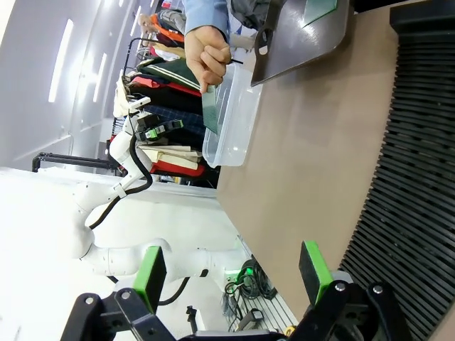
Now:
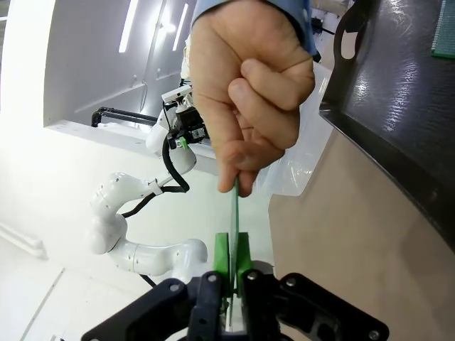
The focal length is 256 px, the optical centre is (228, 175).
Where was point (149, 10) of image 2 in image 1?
[74, 60]
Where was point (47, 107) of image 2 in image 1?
out of view
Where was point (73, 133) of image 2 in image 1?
[17, 178]
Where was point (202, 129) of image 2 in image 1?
[162, 126]
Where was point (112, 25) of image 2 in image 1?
[44, 74]
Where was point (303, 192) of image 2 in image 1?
[244, 162]
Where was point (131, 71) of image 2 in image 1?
[59, 122]
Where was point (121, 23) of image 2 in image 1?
[51, 72]
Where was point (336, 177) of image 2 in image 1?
[266, 135]
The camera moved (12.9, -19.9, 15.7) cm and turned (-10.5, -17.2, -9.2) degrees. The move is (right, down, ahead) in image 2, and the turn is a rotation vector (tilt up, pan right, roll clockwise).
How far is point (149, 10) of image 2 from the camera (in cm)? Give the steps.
In image 1: (74, 60)
Lens distortion: too large to triangulate
Estimated depth ≈ 306.7 cm
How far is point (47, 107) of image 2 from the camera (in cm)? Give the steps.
In image 1: out of view, so can't triangulate
Estimated depth ≈ 175.7 cm
